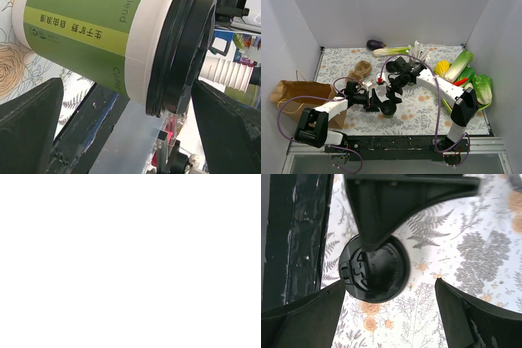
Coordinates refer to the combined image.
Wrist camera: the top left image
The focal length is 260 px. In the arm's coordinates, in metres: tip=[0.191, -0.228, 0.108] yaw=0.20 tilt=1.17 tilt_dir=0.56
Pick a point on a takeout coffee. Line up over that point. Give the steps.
Takeout coffee: pixel (102, 35)
Where the gripper would land: (102, 77)
Error right in the image ~ -0.004 m
Error up in the image ~ 0.031 m
Image right, in the arm's axes = (cos(yaw), sin(yaw)) = (cos(0.20), sin(0.20)) = (0.980, 0.199)
Image up, in the arm's axes = (-sin(yaw), cos(yaw)) = (-0.199, 0.980)
Move = error right * image right + error up * image up = -0.004 * (0.980, 0.199) + 0.031 * (-0.199, 0.980) = (-0.010, 0.030) m
New position = tip + move = (0.191, -0.228) + (-0.010, 0.030) = (0.181, -0.198) m
Length of the move = sqrt((-0.010)**2 + 0.030**2) = 0.032 m
Already lined up (within 0.02 m)? 0.032 >= 0.02, so no
